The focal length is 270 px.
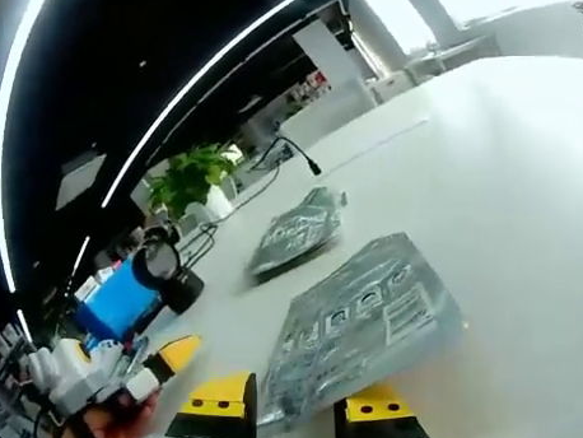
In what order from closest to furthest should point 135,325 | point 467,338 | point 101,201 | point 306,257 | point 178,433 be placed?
point 178,433
point 467,338
point 306,257
point 135,325
point 101,201

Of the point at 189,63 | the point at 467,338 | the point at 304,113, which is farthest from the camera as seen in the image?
the point at 189,63

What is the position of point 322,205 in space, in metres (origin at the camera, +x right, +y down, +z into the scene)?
(0.041, -0.018, 0.358)

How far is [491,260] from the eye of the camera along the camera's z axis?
0.133m

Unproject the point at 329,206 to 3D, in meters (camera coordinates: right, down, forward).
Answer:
(0.048, -0.016, 0.345)

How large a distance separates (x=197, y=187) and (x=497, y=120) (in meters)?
0.891

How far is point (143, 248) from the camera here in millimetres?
417

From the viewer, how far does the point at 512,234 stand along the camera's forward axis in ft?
0.440

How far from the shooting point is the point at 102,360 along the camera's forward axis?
0.441 metres

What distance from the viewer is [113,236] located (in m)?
4.927

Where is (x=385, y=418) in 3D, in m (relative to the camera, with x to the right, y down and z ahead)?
(0.029, 0.062, 0.064)

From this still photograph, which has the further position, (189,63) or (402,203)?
(189,63)

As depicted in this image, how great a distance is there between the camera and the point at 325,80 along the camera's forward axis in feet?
16.267

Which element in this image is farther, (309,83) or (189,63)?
(309,83)

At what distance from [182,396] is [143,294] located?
597 millimetres

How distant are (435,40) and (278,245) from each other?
106.62 inches

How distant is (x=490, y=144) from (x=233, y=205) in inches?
37.85

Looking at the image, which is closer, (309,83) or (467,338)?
(467,338)

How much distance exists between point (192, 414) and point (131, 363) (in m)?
0.434

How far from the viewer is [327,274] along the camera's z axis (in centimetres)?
24.4

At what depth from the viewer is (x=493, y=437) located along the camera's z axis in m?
0.058

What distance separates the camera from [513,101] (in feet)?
0.868

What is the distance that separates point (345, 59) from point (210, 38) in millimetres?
2750
